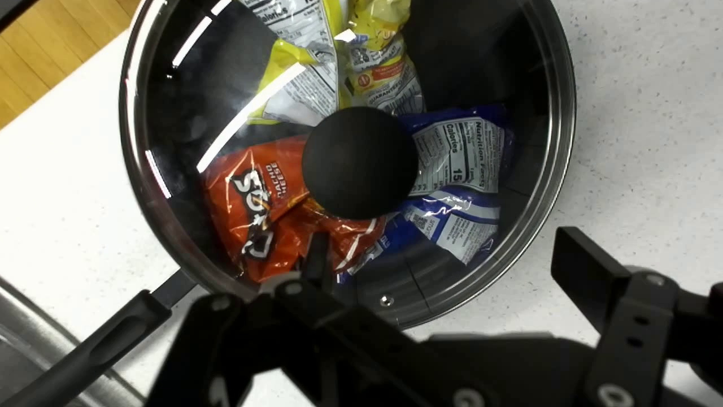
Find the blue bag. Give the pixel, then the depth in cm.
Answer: <457, 214>, 28 cm
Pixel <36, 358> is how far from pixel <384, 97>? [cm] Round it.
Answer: 37 cm.
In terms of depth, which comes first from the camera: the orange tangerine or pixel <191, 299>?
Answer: Not in the image.
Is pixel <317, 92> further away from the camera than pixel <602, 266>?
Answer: Yes.
